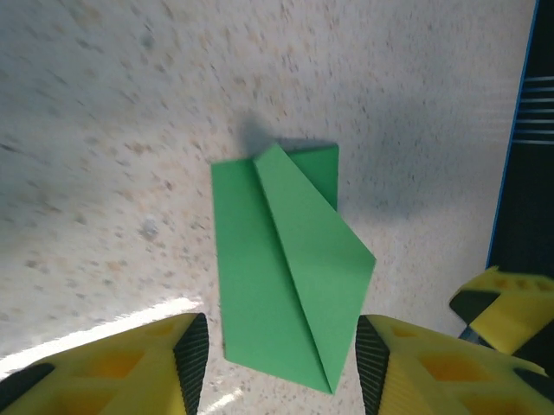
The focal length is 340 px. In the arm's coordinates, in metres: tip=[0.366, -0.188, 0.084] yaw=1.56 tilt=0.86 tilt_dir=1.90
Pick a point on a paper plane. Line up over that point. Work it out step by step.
Paper plane: at (286, 268)
Where the gripper would land: (156, 263)
Error right in the picture ≈ 0.080 m
Error up in the picture ≈ -0.027 m
Picture right, in the arm's axes = (cos(yaw), sin(yaw)) = (cos(1.56), sin(1.56)) = (0.011, 1.000)
Picture up, in the arm's axes = (-sin(yaw), cos(yaw)) = (-1.000, 0.011)
Move = error right · picture right + error up · picture up = 0.080 · (0.011, 1.000) + (-0.027) · (-1.000, 0.011) = (0.028, 0.080) m
New position = tip + move = (0.366, -0.188) + (0.028, 0.080) = (0.394, -0.108) m
Distance to move = √(0.028² + 0.080²) = 0.085 m
Lined up before the move (within 0.02 m)? 0.085 ≥ 0.02, so no
